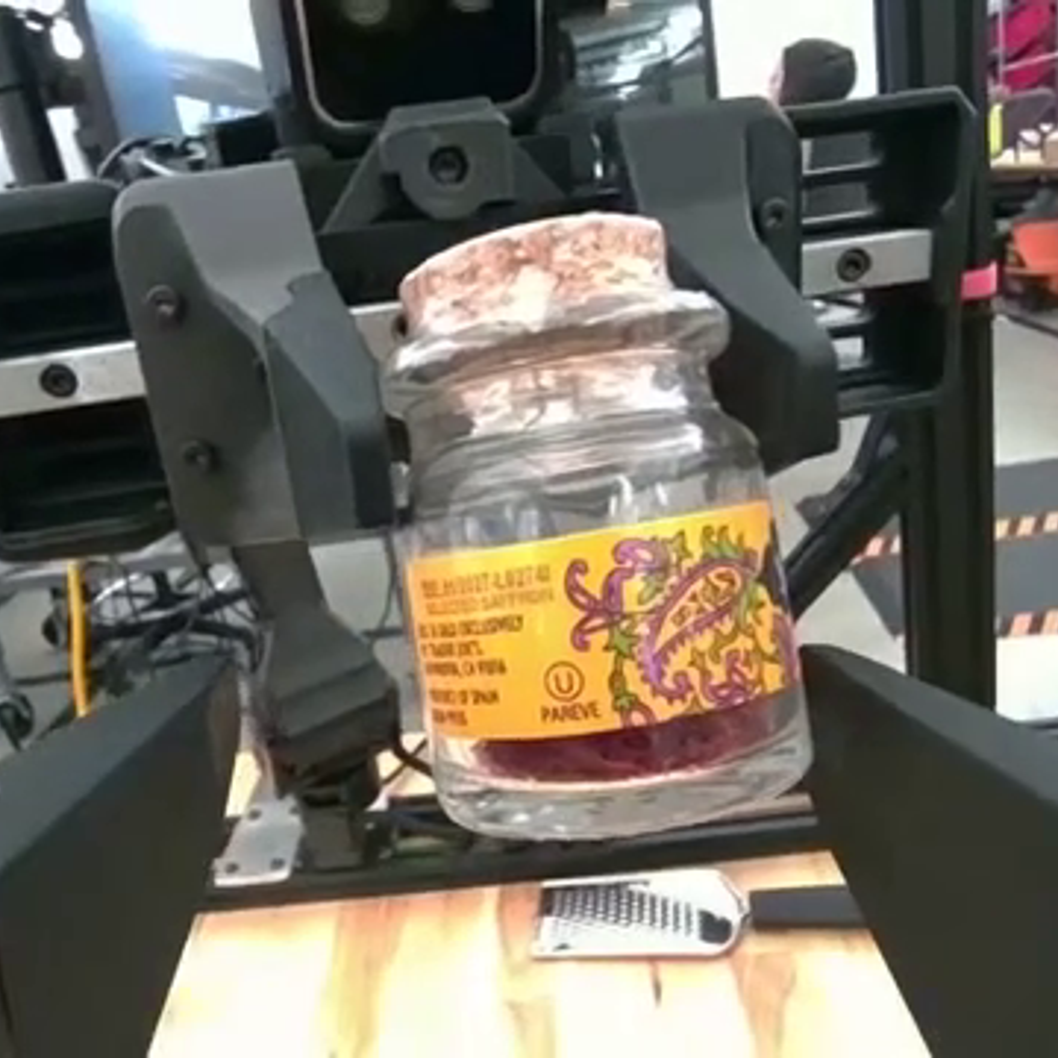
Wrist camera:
What depth does the camera see the grater located at 639,921 at? Roughly is fine. -> Maybe 52 cm.
Longest side of the grater located at 639,921 — how long? Roughly is fine. -> Roughly 12 cm.
